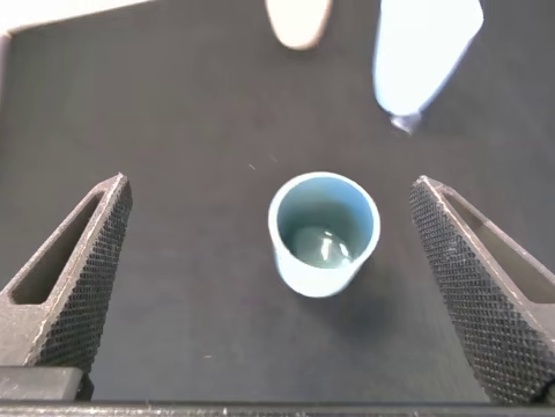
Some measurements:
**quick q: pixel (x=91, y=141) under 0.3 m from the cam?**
Nope

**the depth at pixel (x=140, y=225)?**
About 0.365 m

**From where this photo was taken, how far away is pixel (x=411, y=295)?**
About 0.324 m

